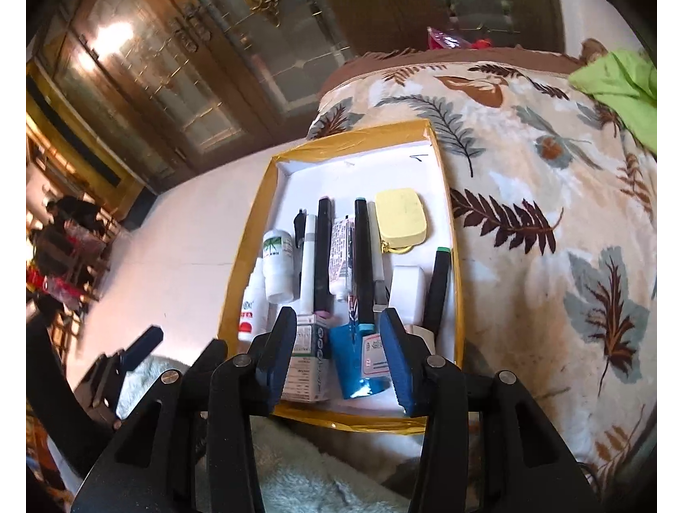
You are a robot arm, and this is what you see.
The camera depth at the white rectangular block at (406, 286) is 7.1 inches.
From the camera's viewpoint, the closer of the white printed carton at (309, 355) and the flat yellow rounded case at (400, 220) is the white printed carton.
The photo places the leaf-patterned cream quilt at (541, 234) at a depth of 7.3 inches.
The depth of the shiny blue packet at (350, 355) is 7.6 inches.
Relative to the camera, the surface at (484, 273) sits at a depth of 7.9 inches.
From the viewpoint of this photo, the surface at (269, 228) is 12.5 inches away.
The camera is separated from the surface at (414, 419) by 5.7 inches.
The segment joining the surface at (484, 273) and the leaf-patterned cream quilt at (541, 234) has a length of 3.0 inches.
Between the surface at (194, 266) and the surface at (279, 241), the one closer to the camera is the surface at (279, 241).
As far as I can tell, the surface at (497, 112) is 10.6 inches from the camera.
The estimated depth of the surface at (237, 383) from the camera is 2.5 inches.
